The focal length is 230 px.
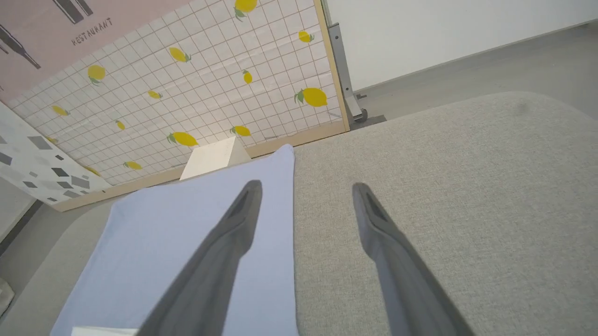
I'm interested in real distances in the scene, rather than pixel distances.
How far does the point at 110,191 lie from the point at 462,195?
1.438 meters

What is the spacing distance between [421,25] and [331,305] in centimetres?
95.2

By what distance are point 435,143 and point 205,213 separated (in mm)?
361

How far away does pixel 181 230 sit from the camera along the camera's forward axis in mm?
359

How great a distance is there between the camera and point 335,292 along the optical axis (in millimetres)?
230

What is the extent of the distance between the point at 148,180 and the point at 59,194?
539 millimetres

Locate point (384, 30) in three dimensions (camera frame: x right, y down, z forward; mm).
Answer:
(297, -492, 814)

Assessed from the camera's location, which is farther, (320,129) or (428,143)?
(320,129)

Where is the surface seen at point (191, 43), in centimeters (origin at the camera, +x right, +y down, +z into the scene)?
(-32.4, -37.0, 67.1)

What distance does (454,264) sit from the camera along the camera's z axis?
0.707ft

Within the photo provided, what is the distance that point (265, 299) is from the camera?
246 mm

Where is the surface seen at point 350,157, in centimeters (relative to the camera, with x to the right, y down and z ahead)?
(7.7, -1.6, 35.4)

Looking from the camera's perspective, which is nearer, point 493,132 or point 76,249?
point 493,132

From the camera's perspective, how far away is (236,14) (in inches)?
24.47

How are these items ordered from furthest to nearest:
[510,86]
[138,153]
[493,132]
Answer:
[138,153] → [510,86] → [493,132]

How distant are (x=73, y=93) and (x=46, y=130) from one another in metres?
0.269

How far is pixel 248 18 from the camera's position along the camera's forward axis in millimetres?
630

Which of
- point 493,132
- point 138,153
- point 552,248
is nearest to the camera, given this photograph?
point 552,248

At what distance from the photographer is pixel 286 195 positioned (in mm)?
338

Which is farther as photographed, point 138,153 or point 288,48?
point 138,153

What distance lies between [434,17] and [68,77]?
125.5 cm

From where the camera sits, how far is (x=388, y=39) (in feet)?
2.743

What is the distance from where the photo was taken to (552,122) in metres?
0.292
